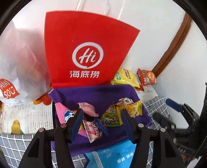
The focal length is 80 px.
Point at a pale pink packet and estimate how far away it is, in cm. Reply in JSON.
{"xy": [89, 108], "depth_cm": 22.6}
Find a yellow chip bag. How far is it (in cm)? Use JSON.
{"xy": [124, 77], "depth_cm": 37.3}
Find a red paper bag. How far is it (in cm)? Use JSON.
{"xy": [84, 51], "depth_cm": 18.0}
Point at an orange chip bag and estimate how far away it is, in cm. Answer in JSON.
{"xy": [147, 78], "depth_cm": 46.0}
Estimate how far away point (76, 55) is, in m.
0.183
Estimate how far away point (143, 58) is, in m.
0.418
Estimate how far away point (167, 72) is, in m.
0.457
